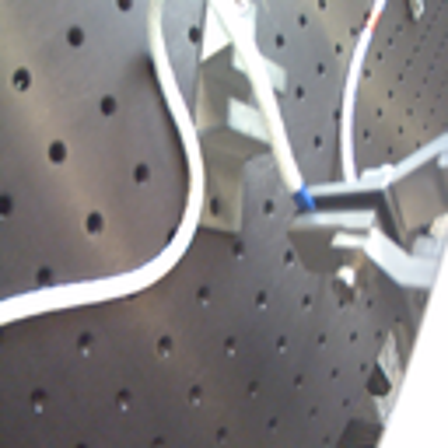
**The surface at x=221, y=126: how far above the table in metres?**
0.024 m.

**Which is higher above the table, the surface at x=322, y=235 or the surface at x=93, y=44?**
The surface at x=322, y=235.

